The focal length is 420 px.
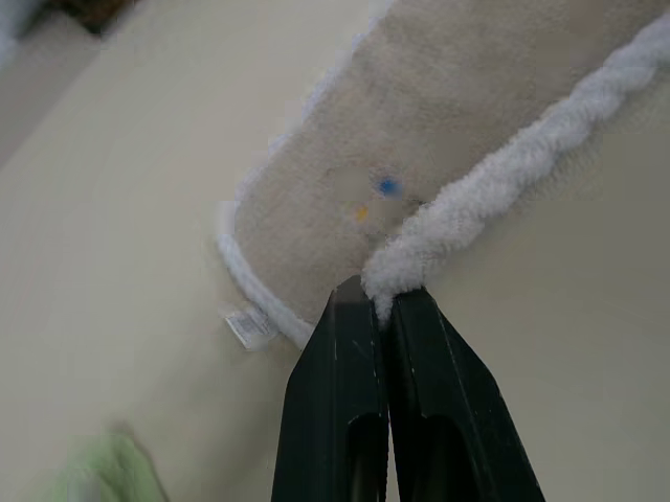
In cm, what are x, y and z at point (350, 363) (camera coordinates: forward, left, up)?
(6.5, -0.3, -1.7)

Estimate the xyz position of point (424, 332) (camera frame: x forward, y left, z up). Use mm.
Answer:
(70, -15, -13)

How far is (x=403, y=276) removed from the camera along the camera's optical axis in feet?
0.26

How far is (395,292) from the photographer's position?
0.08 metres

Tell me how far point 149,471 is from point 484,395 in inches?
7.28

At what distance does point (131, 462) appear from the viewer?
187 millimetres

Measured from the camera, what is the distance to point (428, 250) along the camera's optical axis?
8.5cm

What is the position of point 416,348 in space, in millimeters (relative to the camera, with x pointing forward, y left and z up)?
(68, -13, -16)

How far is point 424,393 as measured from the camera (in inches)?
2.43

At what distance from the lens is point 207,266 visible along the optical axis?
220mm

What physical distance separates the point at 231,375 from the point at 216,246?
6.9 cm

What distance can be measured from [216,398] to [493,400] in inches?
6.29

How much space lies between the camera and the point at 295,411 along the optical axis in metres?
0.06

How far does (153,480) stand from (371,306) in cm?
17.1

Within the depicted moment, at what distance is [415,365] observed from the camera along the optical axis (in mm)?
66

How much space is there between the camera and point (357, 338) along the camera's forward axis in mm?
69
